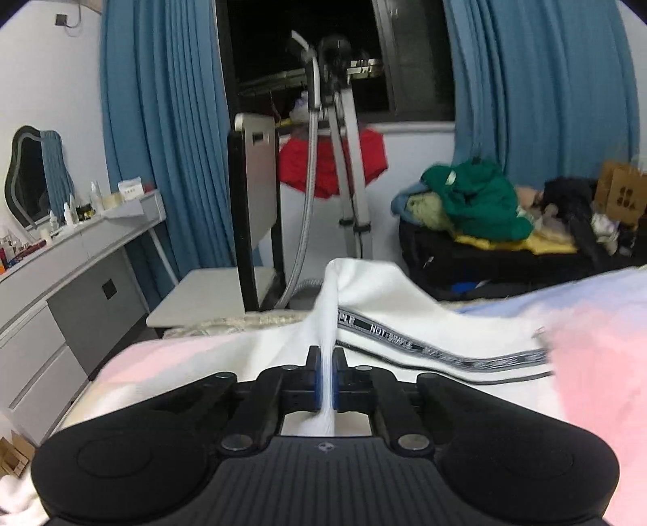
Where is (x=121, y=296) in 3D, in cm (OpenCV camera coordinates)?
(-135.0, 12.3, 162.7)

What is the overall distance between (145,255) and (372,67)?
5.883 feet

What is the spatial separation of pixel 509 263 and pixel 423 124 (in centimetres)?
80.5

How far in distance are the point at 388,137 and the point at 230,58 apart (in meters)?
1.11

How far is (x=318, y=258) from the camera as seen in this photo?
5.146ft

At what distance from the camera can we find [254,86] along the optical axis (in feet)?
5.32

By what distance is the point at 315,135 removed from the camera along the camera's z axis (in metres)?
0.88

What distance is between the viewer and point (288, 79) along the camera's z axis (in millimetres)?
1625

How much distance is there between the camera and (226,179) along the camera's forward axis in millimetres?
1507

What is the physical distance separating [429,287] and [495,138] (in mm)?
818

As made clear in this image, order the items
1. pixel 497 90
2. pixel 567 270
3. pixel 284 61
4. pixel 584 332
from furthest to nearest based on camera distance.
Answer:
1. pixel 284 61
2. pixel 497 90
3. pixel 567 270
4. pixel 584 332

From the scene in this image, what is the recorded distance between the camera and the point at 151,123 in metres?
1.37

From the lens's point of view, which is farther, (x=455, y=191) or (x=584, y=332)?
(x=455, y=191)

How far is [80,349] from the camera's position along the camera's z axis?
1.21 m

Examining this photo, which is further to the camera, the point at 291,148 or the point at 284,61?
the point at 284,61

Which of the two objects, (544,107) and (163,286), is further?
(163,286)

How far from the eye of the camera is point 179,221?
5.311 feet

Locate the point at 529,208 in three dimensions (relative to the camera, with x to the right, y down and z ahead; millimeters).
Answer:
(839, -287, 1026)

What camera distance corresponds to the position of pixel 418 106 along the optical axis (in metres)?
1.33

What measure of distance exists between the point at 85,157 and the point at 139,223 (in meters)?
0.67

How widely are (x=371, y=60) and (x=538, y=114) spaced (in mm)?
911

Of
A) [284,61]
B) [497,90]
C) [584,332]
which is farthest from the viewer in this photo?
[284,61]

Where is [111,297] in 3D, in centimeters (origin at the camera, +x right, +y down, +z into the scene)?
(-136.2, 12.9, 153.8)
